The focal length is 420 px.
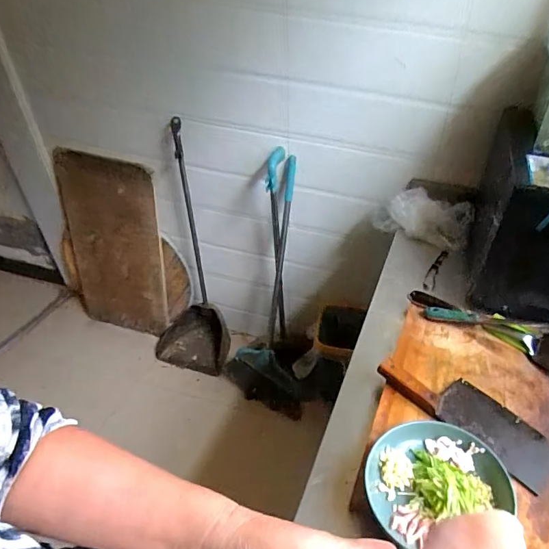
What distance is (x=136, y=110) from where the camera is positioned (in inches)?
53.48

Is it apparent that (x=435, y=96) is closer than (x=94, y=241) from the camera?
Yes

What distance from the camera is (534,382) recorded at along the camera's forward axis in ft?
2.136

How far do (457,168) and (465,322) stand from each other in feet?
1.783

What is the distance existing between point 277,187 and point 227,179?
18.5 cm

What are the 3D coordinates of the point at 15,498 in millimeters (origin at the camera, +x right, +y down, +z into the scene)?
(-185, 165, 320)

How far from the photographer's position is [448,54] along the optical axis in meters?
0.948

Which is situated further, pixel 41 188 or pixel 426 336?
pixel 41 188

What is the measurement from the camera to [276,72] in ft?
3.586

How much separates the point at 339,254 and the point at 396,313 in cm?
59.8

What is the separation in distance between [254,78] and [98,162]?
0.719 meters

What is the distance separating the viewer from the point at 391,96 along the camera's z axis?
1048mm

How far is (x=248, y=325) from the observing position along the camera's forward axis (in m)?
1.719

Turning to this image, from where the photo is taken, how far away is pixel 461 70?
0.973m

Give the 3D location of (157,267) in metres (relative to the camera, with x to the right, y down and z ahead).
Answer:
(-0.432, -0.008, 1.736)

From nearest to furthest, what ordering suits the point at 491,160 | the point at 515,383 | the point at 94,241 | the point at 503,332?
1. the point at 515,383
2. the point at 503,332
3. the point at 491,160
4. the point at 94,241

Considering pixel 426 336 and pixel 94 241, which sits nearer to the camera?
pixel 426 336

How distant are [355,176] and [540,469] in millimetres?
900

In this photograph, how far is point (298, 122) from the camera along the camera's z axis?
1170 mm

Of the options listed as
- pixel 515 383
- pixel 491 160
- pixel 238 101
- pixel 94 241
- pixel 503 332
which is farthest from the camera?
pixel 94 241

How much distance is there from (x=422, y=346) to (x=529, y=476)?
27.5 centimetres

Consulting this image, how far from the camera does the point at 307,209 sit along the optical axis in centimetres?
134.6

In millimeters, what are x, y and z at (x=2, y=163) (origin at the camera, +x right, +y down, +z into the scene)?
(-1002, -394, 1866)
